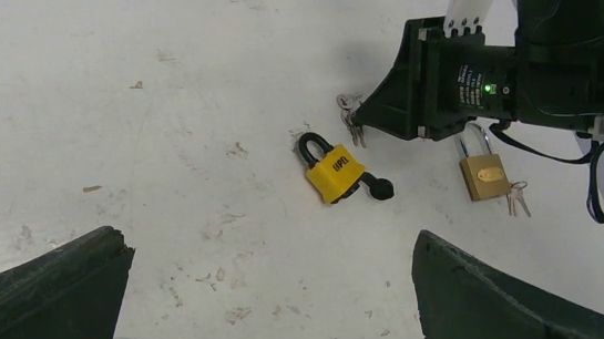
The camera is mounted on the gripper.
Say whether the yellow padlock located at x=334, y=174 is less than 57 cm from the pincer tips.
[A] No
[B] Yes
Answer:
[B] Yes
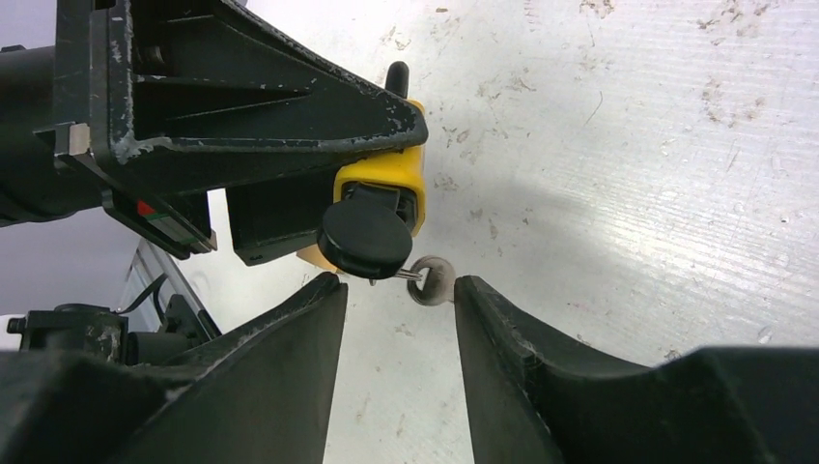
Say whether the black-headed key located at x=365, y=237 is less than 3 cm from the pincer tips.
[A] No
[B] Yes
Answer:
[A] No
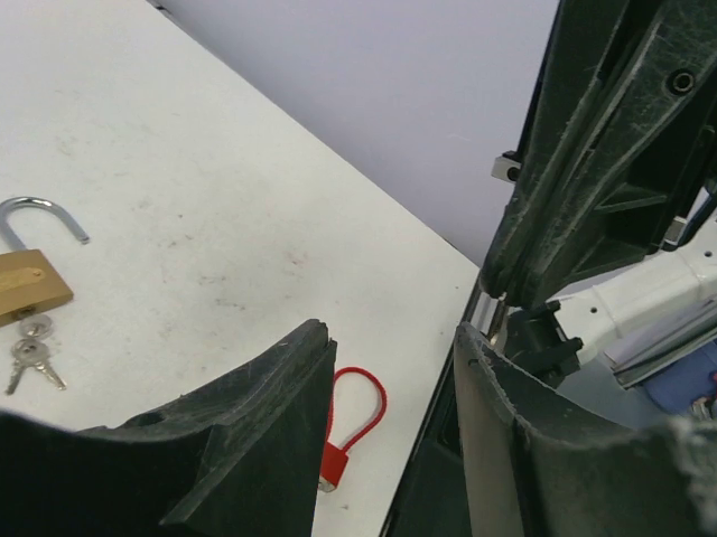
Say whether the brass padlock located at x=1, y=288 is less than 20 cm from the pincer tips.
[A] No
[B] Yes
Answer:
[A] No
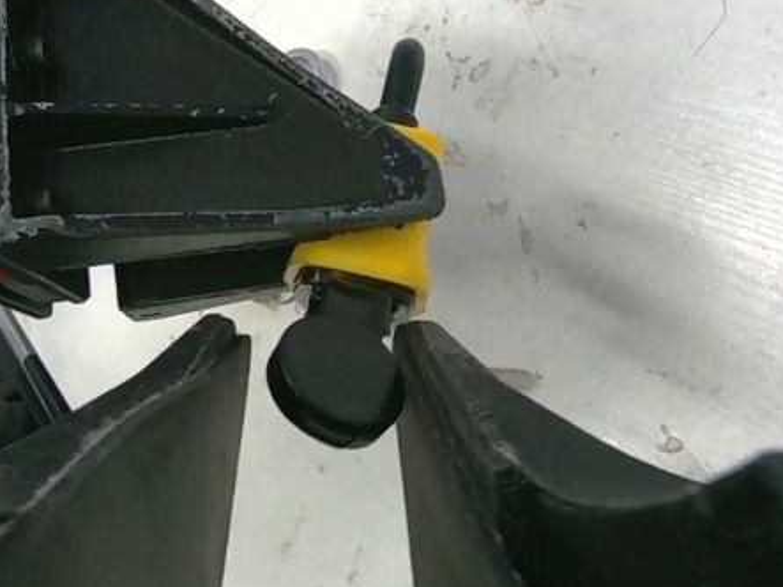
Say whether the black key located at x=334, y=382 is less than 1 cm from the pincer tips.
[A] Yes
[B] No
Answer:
[B] No
